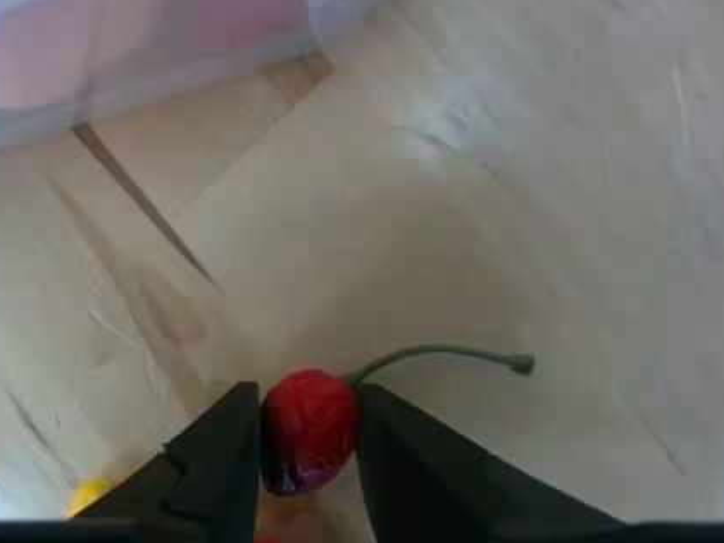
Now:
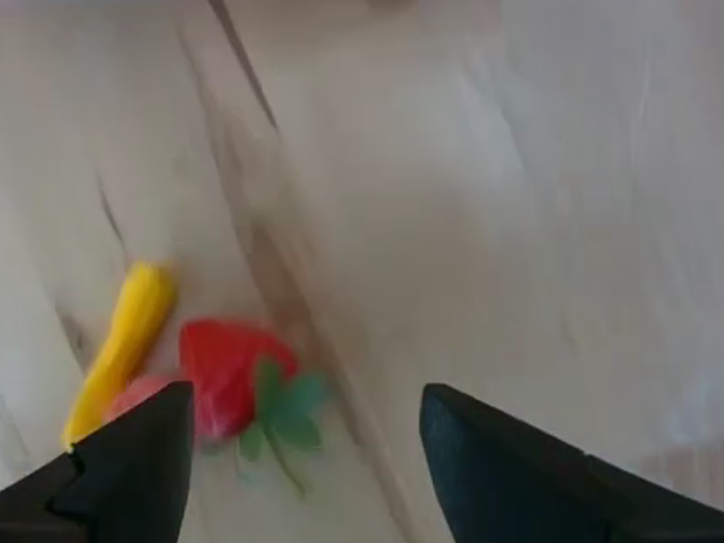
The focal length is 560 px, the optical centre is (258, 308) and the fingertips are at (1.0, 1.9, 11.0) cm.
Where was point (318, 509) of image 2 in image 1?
out of view
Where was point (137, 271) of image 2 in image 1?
[85, 485]
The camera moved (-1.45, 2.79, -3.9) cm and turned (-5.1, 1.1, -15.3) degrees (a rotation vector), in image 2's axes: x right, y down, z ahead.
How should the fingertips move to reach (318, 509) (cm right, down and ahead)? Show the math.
Same point in image 1: out of view, so can't triangulate
Depth by eye ≈ 16.6 cm
Right of the camera = (x - centre x) * depth / focal length = (318 - 258) * 16.6 / 560 = 1.8 cm
Down from the camera = (y - centre y) * depth / focal length = (509 - 308) * 16.6 / 560 = 6.0 cm
Offset = (right, down, depth) - fingertips = (1.8, 6.0, 16.6) - (1.0, 1.9, 11.0) = (0.8, 4.1, 5.6) cm
If I closed now, would that point be between the fingertips? no
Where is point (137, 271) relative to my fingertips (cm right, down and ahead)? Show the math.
Same point in image 1: (85, 485)
Lens distortion: small
Without the rotation = (85, 485) rotated by (5.1, -1.1, 15.3) degrees = (43, 381)
Parallax in y = 381 - 271 = 110 px
Pixels from centre = 381 - 308 = 73 px
Depth = (focal length * move down - pixels from centre * move ahead) / parallax = (560 * 2.79 - 73 * (-3.9)) / 110 = (1562.4 - (-284.7)) / 110 = 1847.1 / 110 = 16.8 cm
Right of the camera = (x - centre x) * depth / focal length = (137 - 258) * 16.8 / 560 = -3.6 cm
Down from the camera = (y - centre y) * depth / focal length = (271 - 308) * 16.8 / 560 = -1.1 cm
Offset = (right, down, depth) - fingertips = (-3.6, -1.1, 16.8) - (1.0, 1.9, 11.0) = (-4.6, -3.0, 5.8) cm
If I closed now, would that point be between the fingertips? no
